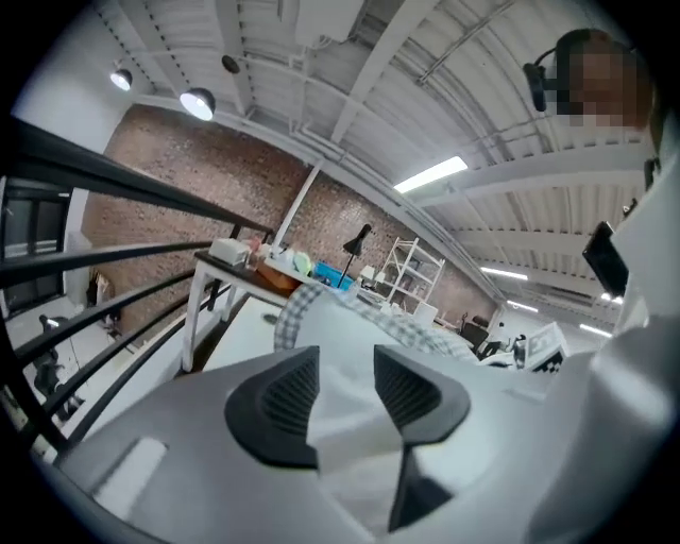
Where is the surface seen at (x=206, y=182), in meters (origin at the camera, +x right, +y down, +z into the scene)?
(-2.508, -1.567, 2.183)

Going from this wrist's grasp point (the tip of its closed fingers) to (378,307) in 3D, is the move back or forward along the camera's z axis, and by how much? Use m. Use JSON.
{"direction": "forward", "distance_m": 1.084}

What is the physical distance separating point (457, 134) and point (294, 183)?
103.07 inches

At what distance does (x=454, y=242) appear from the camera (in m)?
3.287

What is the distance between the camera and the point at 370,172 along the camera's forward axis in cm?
245.6

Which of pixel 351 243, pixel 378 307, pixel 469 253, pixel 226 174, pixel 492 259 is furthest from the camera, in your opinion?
pixel 469 253

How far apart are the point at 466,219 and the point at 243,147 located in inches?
182.70

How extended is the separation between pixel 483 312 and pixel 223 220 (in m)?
7.584

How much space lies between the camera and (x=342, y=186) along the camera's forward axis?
2913 millimetres

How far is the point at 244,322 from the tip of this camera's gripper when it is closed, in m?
0.358

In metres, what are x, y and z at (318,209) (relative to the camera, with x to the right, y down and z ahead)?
(-0.489, -1.082, 2.855)

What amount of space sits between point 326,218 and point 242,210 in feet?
5.021

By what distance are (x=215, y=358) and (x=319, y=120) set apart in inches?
127.89

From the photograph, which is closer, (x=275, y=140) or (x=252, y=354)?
(x=252, y=354)

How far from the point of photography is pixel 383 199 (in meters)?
3.144

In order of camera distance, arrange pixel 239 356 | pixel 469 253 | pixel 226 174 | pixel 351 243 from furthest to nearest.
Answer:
pixel 469 253 → pixel 226 174 → pixel 351 243 → pixel 239 356

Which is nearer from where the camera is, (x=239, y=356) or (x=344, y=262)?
(x=239, y=356)

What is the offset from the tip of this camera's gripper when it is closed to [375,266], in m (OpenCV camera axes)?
(0.644, -0.097, 3.242)

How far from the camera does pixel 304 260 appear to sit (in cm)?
79.1

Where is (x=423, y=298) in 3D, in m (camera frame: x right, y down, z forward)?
(1.846, 0.702, 3.528)

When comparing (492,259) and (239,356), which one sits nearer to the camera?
(239,356)

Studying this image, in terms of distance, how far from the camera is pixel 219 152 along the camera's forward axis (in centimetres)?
214.5

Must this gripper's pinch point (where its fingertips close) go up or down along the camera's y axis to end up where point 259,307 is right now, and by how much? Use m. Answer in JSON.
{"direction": "down", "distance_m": 0.069}

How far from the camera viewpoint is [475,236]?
2.983 metres

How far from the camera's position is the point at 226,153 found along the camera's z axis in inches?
86.44

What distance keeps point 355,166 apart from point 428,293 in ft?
9.394

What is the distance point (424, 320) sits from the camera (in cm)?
109.3
